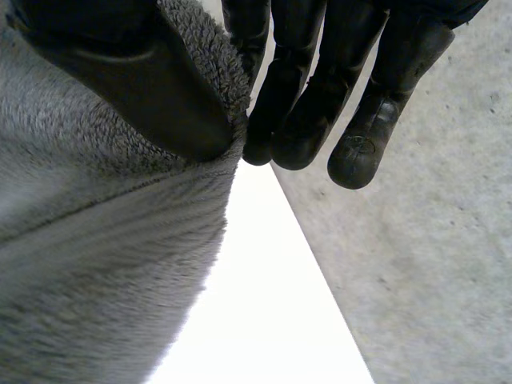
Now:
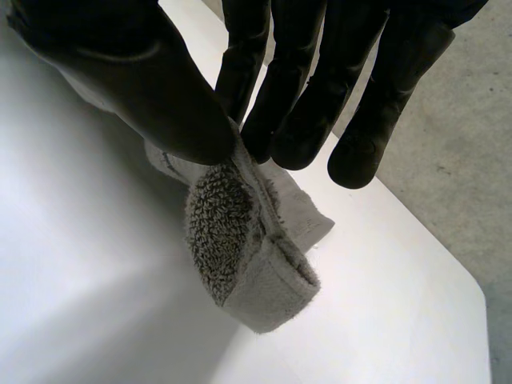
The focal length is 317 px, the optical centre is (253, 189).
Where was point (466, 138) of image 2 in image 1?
[415, 262]
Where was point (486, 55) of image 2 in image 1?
[457, 187]
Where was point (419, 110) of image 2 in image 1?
[378, 215]
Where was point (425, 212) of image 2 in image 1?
[354, 317]
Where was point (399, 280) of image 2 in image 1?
out of view
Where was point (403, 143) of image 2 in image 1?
[353, 241]
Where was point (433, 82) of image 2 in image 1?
[399, 192]
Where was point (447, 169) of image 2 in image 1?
[388, 284]
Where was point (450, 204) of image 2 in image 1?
[381, 319]
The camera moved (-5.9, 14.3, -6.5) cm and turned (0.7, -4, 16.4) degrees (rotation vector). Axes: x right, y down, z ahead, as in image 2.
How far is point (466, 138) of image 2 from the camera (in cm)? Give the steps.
In image 1: (415, 262)
Lens distortion: small
Without the rotation = (415, 262) rotated by (-0.7, 4, -16.4) degrees = (460, 215)
Shift in y = 215 - 138 = 77 px
Pixels from centre = 215 - 189 = 26 px
Depth = (focal length * move down - pixels from centre * move ahead) / shift = (317 * 14.3 - 26 * (-6.5)) / 77 = (4533.1 - (-169)) / 77 = 4702.1 / 77 = 61.1 cm
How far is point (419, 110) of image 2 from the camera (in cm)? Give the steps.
In image 1: (378, 215)
Lens distortion: small
Without the rotation = (378, 215) rotated by (-0.7, 4, -16.4) degrees = (407, 179)
Shift in y = 179 - 110 = 69 px
Pixels from centre = 179 - 189 = -10 px
Depth = (focal length * move down - pixels from centre * move ahead) / shift = (317 * 14.3 - (-10) * (-6.5)) / 69 = (4533.1 - 65) / 69 = 4468.1 / 69 = 64.8 cm
